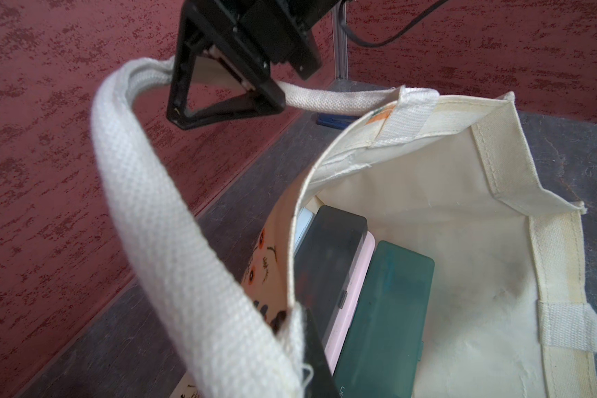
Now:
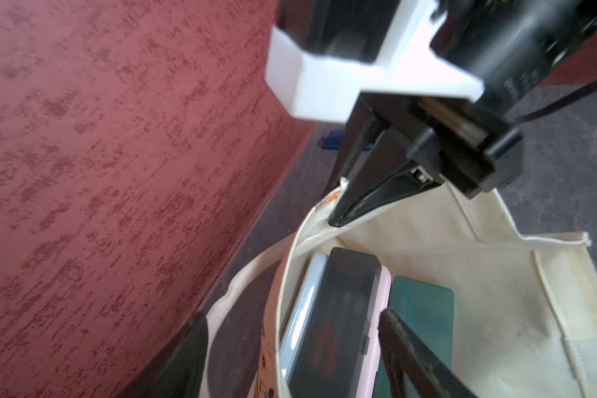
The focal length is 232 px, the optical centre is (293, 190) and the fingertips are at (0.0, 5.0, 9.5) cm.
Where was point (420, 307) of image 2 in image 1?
[400, 272]
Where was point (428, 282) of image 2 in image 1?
[411, 250]
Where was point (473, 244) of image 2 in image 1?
[481, 202]
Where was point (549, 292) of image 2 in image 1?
[536, 256]
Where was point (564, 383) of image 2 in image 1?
[528, 346]
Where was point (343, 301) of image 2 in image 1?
[325, 257]
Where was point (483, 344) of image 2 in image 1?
[457, 310]
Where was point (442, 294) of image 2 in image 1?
[424, 262]
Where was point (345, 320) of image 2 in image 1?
[324, 275]
